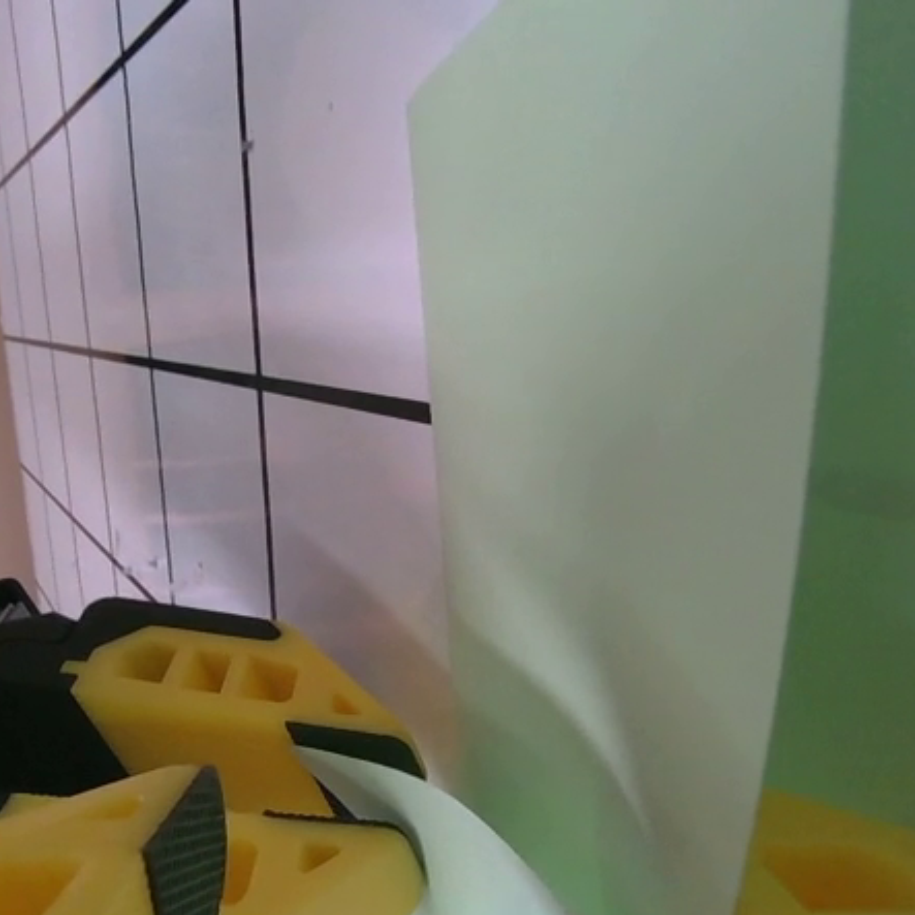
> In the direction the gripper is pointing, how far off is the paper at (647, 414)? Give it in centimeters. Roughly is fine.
To be level with the paper at (647, 414), the gripper must still advance 3 centimeters.
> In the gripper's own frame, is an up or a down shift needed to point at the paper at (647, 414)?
For pointing at the paper at (647, 414), the required vertical shift in the end effector's frame is up.
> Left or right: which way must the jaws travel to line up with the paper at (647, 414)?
To reach the paper at (647, 414), the hand has to go right.
